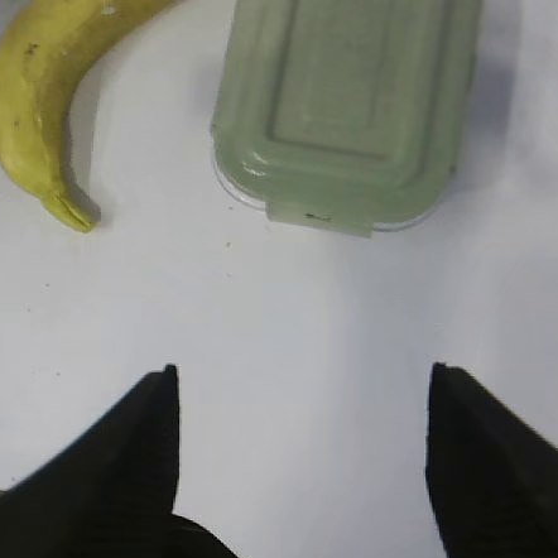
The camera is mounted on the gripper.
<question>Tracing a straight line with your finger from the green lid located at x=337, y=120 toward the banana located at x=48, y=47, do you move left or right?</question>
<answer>left</answer>
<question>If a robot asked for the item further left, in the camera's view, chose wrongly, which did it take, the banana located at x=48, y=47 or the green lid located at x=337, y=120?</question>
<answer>the green lid</answer>
